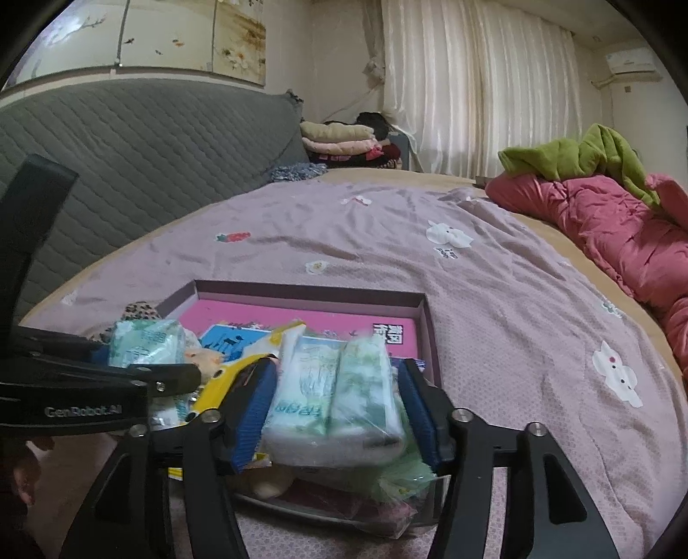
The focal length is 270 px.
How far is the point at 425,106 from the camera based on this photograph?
2.01 meters

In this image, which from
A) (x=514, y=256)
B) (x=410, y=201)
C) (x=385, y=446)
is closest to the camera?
(x=385, y=446)

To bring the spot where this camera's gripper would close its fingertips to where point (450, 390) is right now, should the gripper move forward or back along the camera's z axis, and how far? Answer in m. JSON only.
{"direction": "forward", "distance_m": 0.062}

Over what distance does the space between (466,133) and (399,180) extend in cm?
170.2

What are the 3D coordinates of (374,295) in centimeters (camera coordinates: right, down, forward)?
(3.8, 0.1, 28.7)

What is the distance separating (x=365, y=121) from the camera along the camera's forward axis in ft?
7.21

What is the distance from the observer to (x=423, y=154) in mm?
2302

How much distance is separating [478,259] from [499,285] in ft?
0.25

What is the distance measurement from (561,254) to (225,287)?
66.8 centimetres

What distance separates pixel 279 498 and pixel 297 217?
1.824 feet

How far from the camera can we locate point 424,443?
0.07m

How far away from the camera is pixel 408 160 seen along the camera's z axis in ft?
7.63

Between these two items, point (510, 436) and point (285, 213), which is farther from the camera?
point (285, 213)

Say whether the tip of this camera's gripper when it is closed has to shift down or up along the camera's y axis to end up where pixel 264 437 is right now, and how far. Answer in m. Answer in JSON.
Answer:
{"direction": "down", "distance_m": 0.021}

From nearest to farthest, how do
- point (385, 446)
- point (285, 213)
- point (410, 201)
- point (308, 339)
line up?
point (385, 446)
point (308, 339)
point (285, 213)
point (410, 201)

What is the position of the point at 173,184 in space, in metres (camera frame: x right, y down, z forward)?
(-0.553, -0.367, 0.704)

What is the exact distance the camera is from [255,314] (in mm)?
303

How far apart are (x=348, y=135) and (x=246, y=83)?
79.0 cm

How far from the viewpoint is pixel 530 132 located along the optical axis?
177.2cm

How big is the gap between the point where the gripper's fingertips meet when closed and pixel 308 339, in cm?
3.8

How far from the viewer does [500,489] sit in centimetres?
11.3

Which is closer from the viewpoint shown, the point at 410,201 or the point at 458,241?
the point at 458,241

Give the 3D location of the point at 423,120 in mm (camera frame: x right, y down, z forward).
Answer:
(824, -1708, 2097)

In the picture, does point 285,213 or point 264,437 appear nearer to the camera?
point 264,437

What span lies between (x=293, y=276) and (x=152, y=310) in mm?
204

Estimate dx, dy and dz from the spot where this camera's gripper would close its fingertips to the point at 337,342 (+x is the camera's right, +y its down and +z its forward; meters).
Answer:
(-0.002, -0.008, 0.025)

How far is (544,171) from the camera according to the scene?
2.006ft
